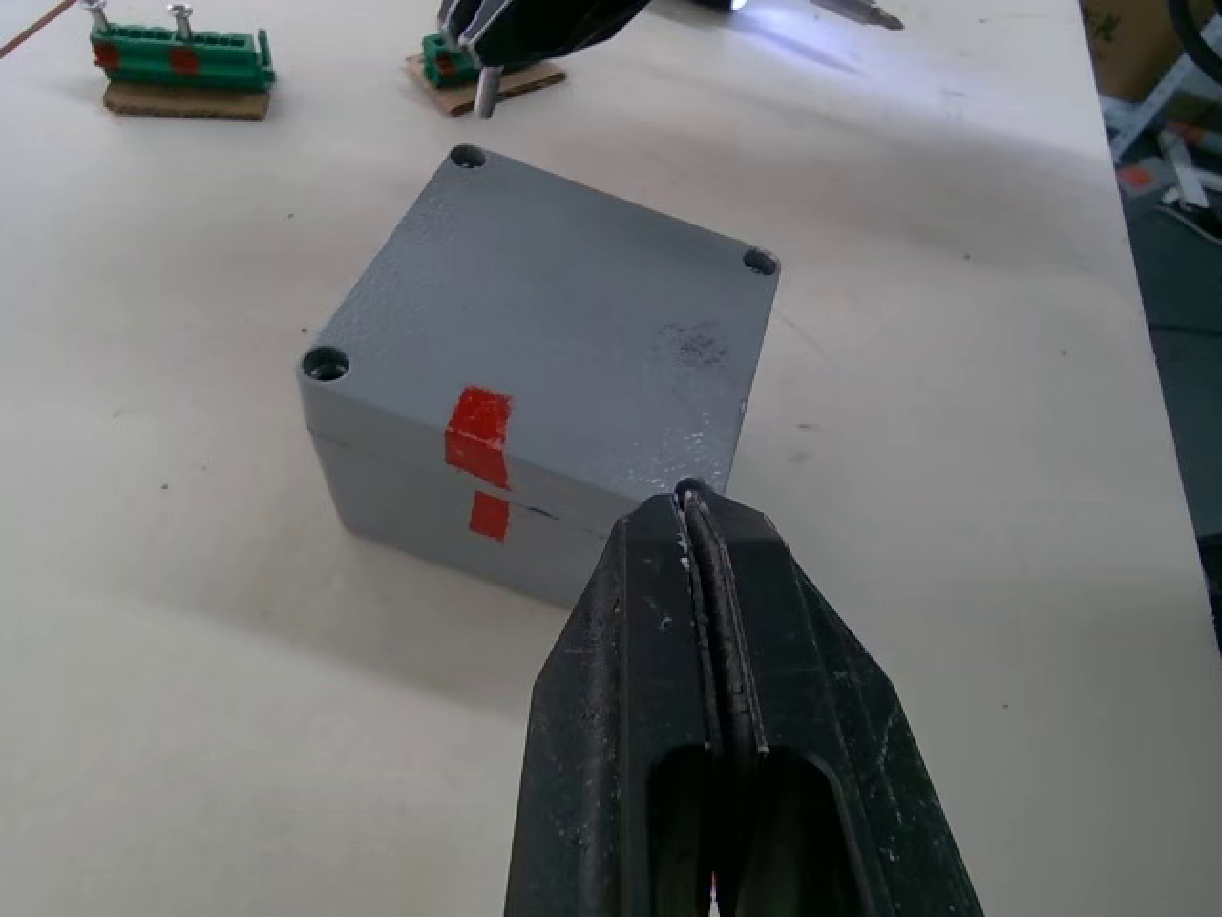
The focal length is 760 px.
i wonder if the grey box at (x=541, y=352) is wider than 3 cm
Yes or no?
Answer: yes
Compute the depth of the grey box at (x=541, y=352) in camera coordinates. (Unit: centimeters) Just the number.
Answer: 14.0
